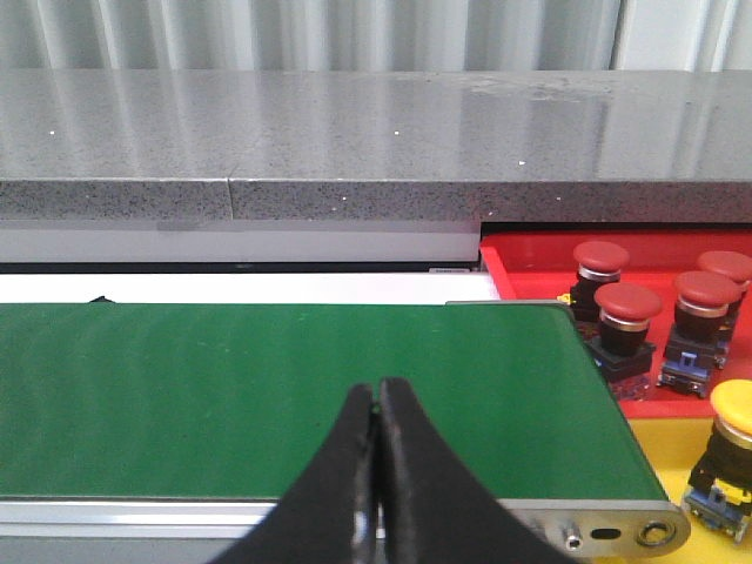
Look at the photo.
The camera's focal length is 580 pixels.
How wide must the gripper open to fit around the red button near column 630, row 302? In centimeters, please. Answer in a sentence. The red button near column 630, row 302 measures 3.7 centimeters across.
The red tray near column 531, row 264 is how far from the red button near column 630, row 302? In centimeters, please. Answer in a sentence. The red tray near column 531, row 264 lies at a distance from the red button near column 630, row 302 of about 19.4 centimeters.
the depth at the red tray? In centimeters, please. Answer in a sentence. The red tray sits 54.2 centimeters from the camera.
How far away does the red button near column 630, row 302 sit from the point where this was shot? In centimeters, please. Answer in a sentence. The photo places the red button near column 630, row 302 at a depth of 35.0 centimeters.
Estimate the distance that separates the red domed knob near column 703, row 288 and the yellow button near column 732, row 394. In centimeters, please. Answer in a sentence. The segment joining the red domed knob near column 703, row 288 and the yellow button near column 732, row 394 has a length of 10.4 centimeters.
